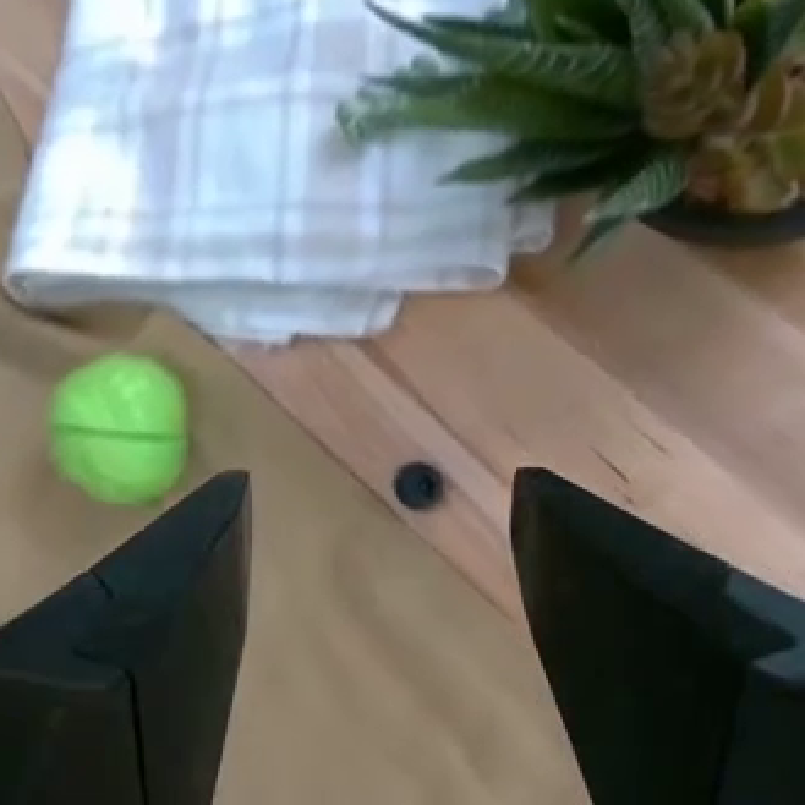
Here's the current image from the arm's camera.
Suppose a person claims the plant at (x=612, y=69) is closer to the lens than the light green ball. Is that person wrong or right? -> right
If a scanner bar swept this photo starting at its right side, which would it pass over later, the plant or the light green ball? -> the light green ball
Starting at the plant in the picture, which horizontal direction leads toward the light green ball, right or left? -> left
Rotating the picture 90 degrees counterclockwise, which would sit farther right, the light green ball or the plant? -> the light green ball
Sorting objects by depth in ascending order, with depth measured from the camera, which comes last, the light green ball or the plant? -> the light green ball
